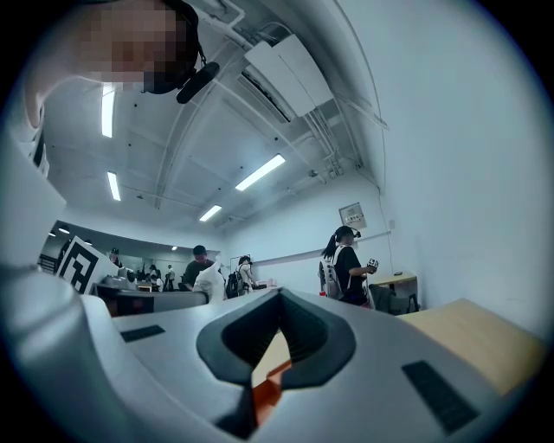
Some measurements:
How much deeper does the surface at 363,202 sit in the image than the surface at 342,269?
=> 4.0 feet
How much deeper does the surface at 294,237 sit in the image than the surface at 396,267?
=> 4.8 feet
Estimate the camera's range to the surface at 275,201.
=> 12.4 feet
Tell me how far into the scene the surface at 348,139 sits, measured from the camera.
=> 6.7 feet
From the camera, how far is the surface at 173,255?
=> 13.5 feet
